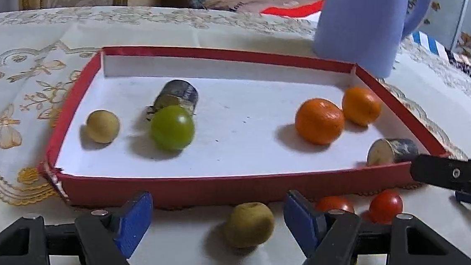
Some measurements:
<question>When the green fruit near x=171, y=127 is moved over to the blue jug, does it end up farther from the camera or closer to it? Return JSON.</question>
<answer>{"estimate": "farther"}</answer>
<question>To put the green fruit near x=171, y=127 where the red-rimmed white tray near x=245, y=153 is, should it go right or left in the photo? Return JSON.</question>
<answer>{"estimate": "right"}</answer>
<question>Is the red tomato near x=329, y=202 a place that the blue jug reaches by moving closer to the camera or farther from the camera? Return JSON.</question>
<answer>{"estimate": "closer"}</answer>
<question>which way does the red-rimmed white tray near x=245, y=153 move in the image to get to the red tomato near x=329, y=202, up or down? Return JSON.</question>
<answer>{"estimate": "down"}</answer>
<question>In this image, would the green fruit near x=171, y=127 be right or left of the blue jug? Return JSON.</question>
<answer>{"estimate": "left"}</answer>
<question>The green fruit near x=171, y=127 narrower than 7 cm? Return JSON.</question>
<answer>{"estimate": true}</answer>
